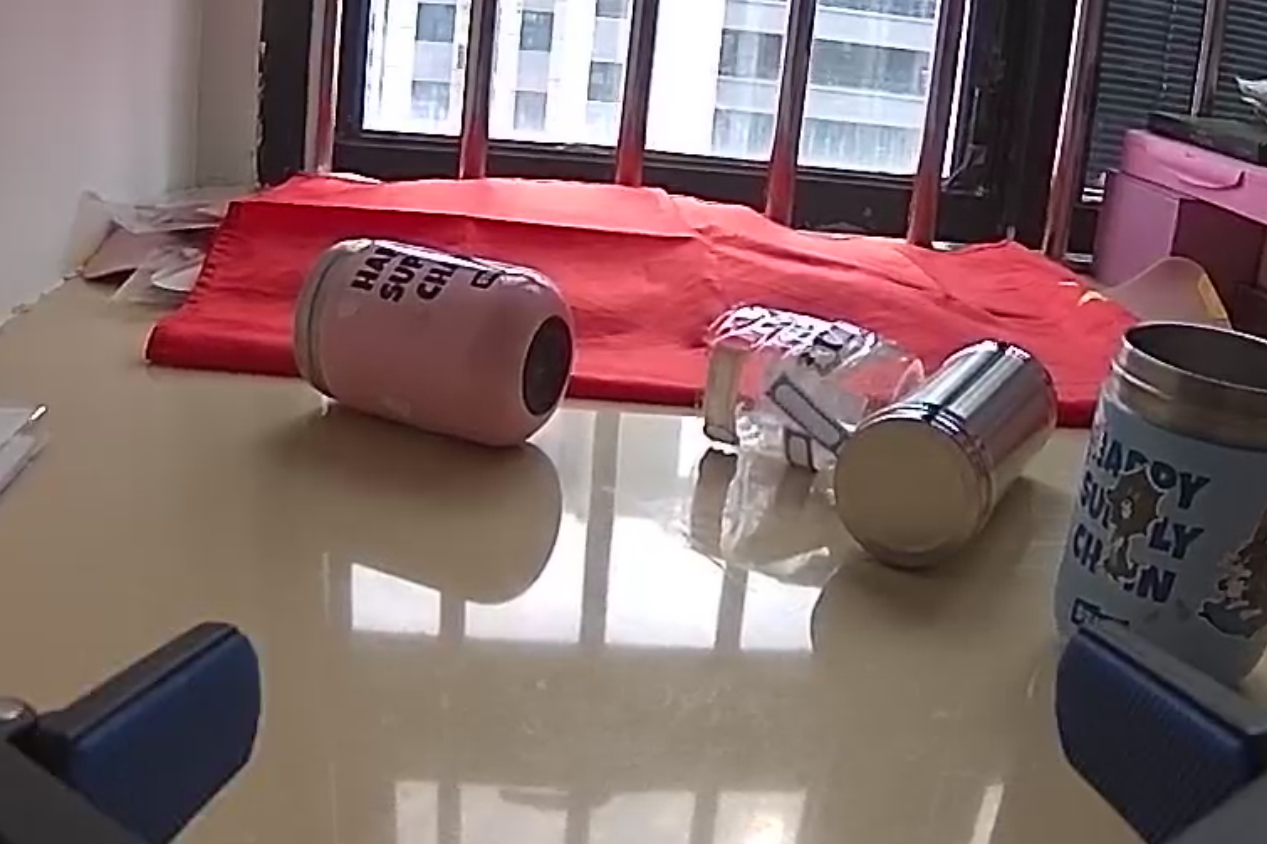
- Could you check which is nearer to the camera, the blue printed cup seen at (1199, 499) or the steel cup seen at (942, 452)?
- the blue printed cup
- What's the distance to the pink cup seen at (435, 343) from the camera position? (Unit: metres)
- 0.545 m
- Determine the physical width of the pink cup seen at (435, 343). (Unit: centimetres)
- 7.9 cm
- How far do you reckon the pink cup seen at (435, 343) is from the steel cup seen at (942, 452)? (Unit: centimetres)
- 22.2 cm
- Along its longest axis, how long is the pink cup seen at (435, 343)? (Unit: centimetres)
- 13.1 cm
